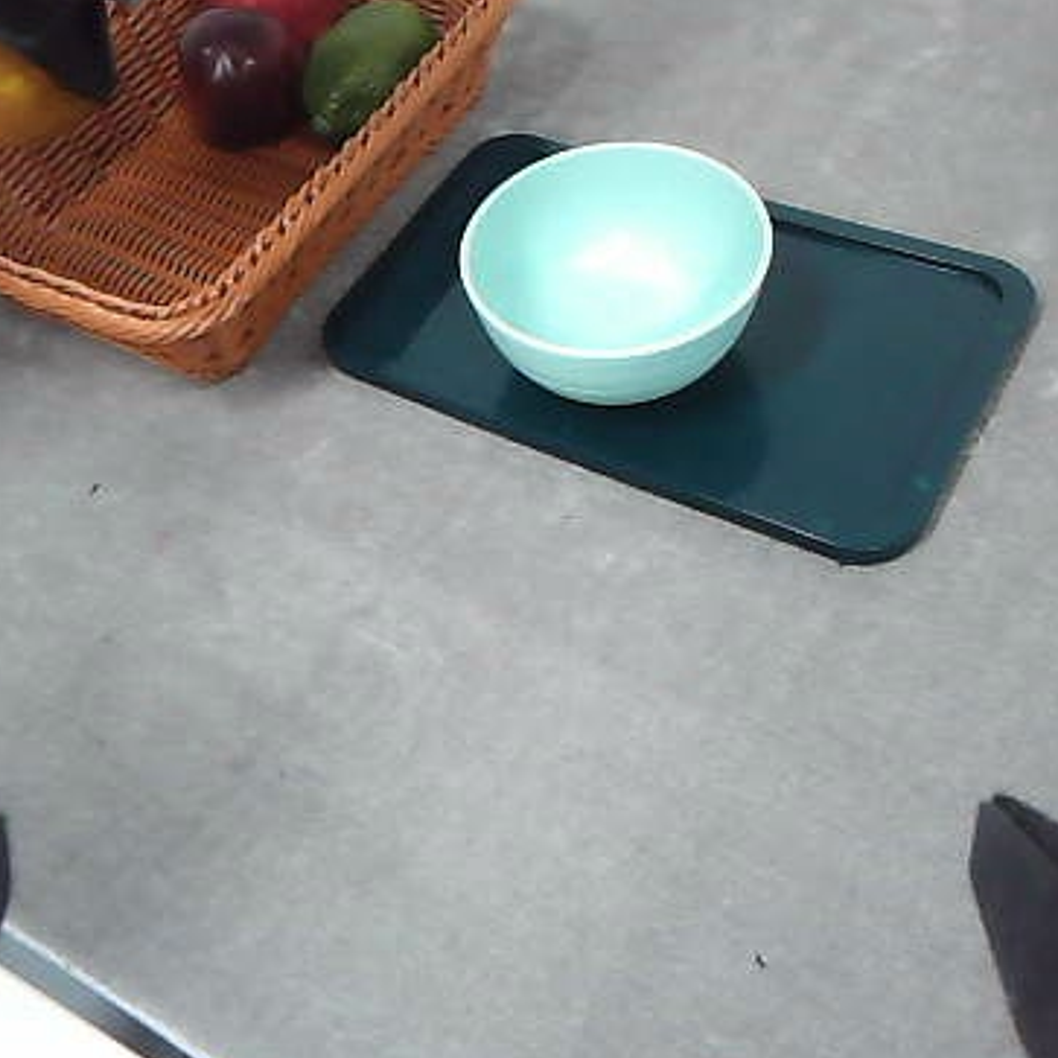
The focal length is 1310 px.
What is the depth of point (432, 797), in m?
0.442
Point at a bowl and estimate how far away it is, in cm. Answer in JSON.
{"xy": [619, 260], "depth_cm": 55.9}
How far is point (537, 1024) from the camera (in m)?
0.394
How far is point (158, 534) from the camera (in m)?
0.526
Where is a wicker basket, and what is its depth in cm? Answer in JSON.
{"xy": [170, 246], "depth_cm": 61.8}
